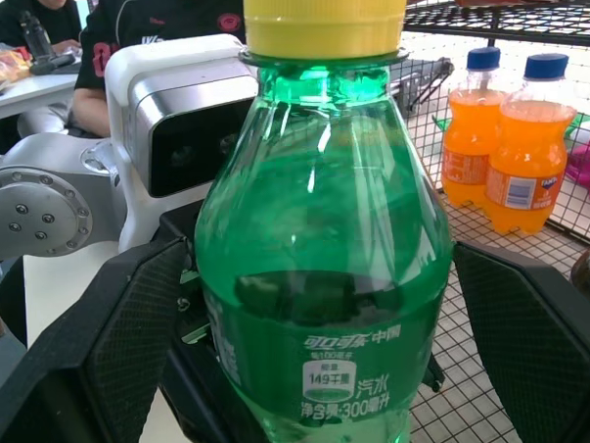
Prompt: Find which of the spot at pixel (46, 249) and the spot at pixel (163, 112) lies farther from the camera.
Response: the spot at pixel (46, 249)

Prompt: Find which of the spot at pixel (151, 200) and the spot at pixel (154, 312) lies farther from the camera.
Response: the spot at pixel (151, 200)

Prompt: Find which of the spot at pixel (168, 126) and the spot at pixel (51, 326) lies farther from the camera.
Response: the spot at pixel (168, 126)

Prompt: Depth of the spot at pixel (158, 90) from the viewer?
Response: 10.8 cm

Prompt: Tell me the distance between the spot at pixel (158, 90) and the spot at pixel (46, 249).
Response: 16.0 cm

